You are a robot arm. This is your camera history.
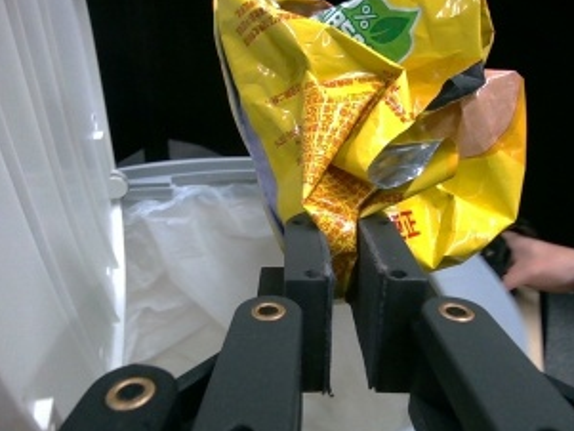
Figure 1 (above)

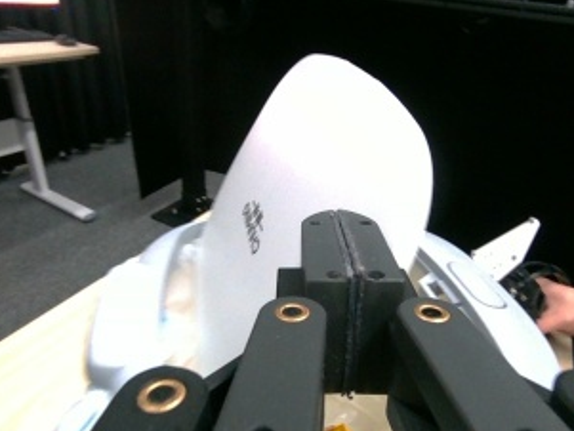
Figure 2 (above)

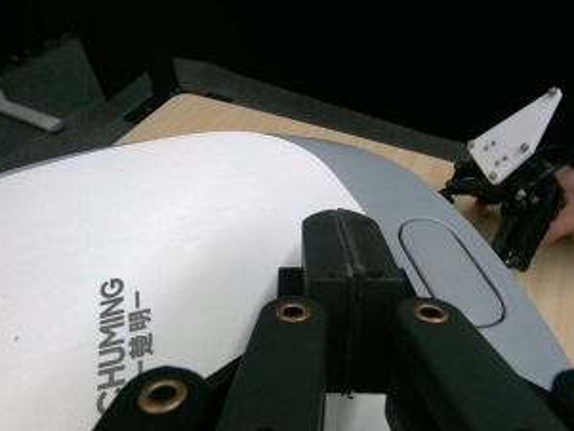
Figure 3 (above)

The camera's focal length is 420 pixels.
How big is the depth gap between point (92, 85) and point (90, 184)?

190.6 cm.

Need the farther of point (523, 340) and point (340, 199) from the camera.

Point (340, 199).

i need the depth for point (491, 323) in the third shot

10.9 cm.

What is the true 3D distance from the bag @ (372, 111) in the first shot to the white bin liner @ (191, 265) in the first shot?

17.8 cm.

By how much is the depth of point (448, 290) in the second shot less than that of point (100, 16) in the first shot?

119.1 cm.

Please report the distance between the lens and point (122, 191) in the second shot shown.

220.4 cm.

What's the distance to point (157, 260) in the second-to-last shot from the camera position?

22.3 cm.

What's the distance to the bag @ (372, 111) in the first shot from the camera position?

9.4 cm.

